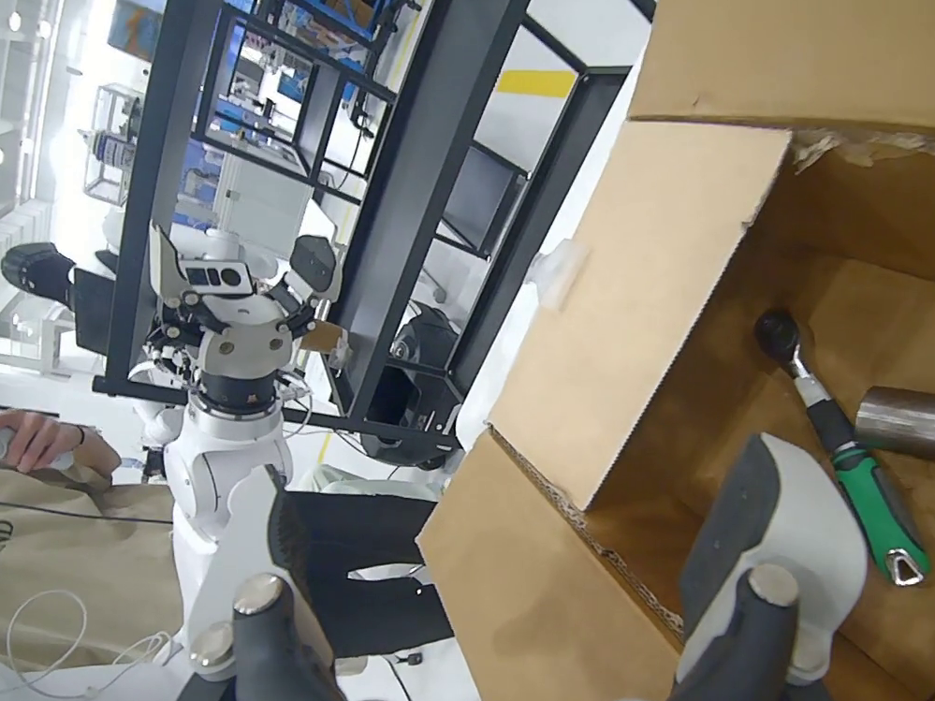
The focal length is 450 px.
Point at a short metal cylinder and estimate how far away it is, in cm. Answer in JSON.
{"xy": [914, 422], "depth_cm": 24.3}
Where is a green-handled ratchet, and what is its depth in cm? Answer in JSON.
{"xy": [861, 479], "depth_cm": 27.0}
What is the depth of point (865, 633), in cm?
27.3
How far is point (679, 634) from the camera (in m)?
0.221
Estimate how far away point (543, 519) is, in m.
0.284
